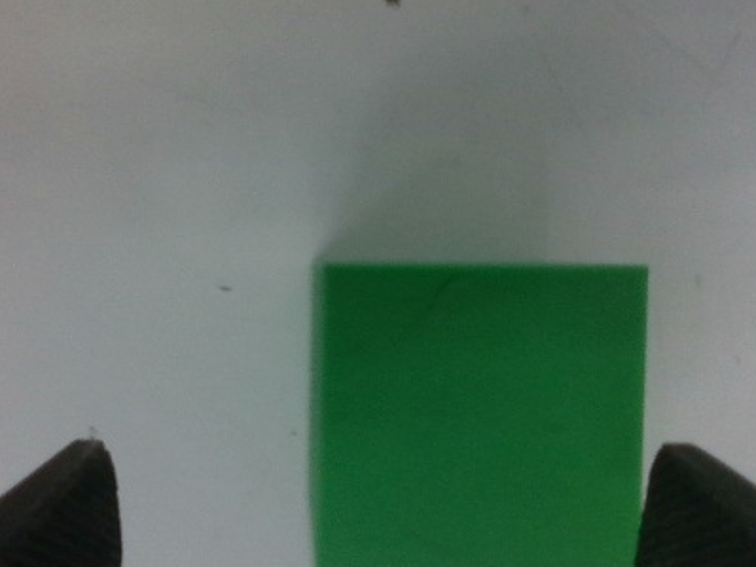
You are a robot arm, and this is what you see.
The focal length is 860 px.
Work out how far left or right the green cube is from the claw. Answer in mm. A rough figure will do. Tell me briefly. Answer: Estimate: 19 mm to the right.
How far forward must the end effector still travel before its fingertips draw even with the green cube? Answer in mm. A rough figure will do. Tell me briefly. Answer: Roughly 32 mm.
